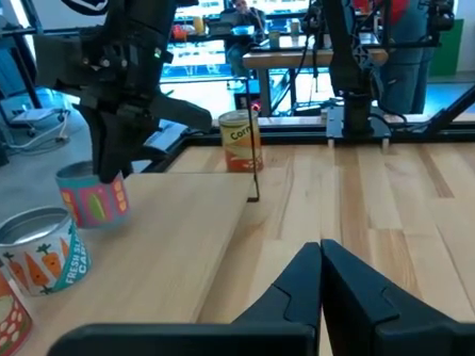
[request] Length of the carrot-label can seen at (34, 240) (longest side), in cm? Roughly is fine.
[reply] Around 8 centimeters long.
[request] Checking: how far is the orange can seen at (238, 131) from my camera right now, in cm? Roughly is fine.
[reply] 56 centimeters.
